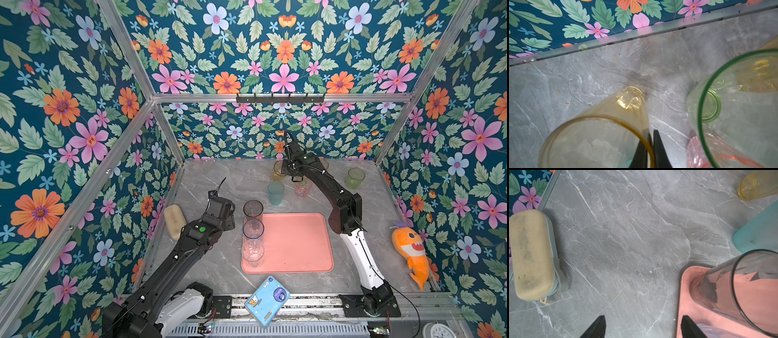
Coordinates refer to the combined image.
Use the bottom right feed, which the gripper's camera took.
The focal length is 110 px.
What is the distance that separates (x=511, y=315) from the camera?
23.4 cm

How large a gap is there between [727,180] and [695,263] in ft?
0.86

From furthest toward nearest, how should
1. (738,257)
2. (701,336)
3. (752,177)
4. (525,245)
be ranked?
(752,177)
(525,245)
(738,257)
(701,336)

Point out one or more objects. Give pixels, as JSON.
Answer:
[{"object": "grey glass", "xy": [753, 295]}]

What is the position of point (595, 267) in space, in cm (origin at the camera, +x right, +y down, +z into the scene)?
(-11.1, 2.9, 26.3)

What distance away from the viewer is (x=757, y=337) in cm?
22.7

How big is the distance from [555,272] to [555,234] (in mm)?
107

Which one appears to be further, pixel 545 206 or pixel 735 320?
pixel 545 206

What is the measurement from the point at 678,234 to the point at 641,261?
11.4 cm

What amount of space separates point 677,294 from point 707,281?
0.09 meters

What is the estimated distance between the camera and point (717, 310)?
15.4cm

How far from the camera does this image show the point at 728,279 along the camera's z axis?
0.404 feet

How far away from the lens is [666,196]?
1.044ft

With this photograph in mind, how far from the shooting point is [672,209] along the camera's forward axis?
307mm

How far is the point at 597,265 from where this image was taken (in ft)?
0.87

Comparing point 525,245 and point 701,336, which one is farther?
point 525,245

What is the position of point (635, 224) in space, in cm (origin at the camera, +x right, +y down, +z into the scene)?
(-2.1, -7.1, 29.4)

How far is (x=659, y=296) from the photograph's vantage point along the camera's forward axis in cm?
24.8
